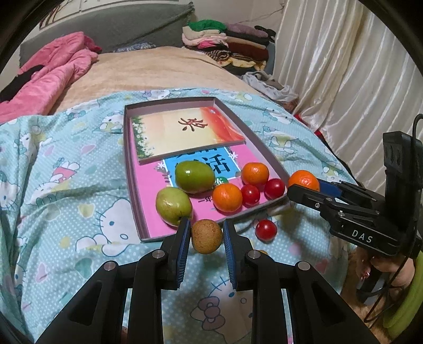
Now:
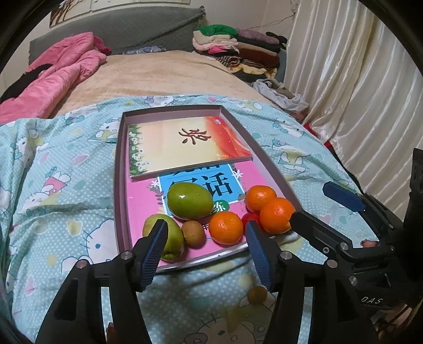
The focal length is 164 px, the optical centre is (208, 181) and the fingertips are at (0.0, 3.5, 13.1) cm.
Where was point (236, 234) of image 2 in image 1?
[237, 201]
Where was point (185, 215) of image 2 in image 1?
[191, 188]
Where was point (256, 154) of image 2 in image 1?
[248, 138]
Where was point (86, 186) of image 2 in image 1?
[97, 171]
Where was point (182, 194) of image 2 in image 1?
[188, 169]
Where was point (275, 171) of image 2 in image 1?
[266, 152]
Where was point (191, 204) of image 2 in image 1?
[196, 178]
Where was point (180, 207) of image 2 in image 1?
[187, 181]
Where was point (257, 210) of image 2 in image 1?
[252, 182]
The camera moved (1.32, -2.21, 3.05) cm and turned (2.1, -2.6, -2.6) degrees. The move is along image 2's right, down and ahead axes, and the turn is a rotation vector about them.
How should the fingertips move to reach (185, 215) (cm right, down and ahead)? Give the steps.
Match in image 1: (191, 188)
Lens distortion: small
Without the rotation = (191, 188) rotated by (-2.1, 2.6, 2.6) degrees = (198, 193)
Shift in y = 193 - 215 = -22 px
Pixels from centre = 193 - 181 = 12 px
Depth = (focal length * move down - pixels from centre * move ahead) / shift = (164 * (-2.21) - 12 * 3.05) / (-22) = (-362.44 - 36.6) / (-22) = -399.04 / (-22) = 18.1 cm
Right of the camera ~ -2.6 cm
Down from the camera ~ 3.9 cm
Offset = (right, down, depth) - fingertips = (-2.6, 3.9, 18.1) - (0.0, 3.5, 13.1) = (-2.6, 0.4, 5.0) cm
Between the fingers? no
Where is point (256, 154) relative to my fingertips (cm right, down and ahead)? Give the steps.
Match in image 1: (248, 138)
Lens distortion: small
Without the rotation = (248, 138) rotated by (-2.1, 2.6, 2.6) degrees = (257, 146)
Shift in y = 146 - 154 = -8 px, too small to triangulate
Depth by eye ~ 27.6 cm
Right of the camera ~ 8.4 cm
Down from the camera ~ -4.8 cm
Offset = (right, down, depth) - fingertips = (8.4, -4.8, 27.6) - (0.0, 3.5, 13.1) = (8.4, -8.3, 14.5) cm
Between the fingers? no
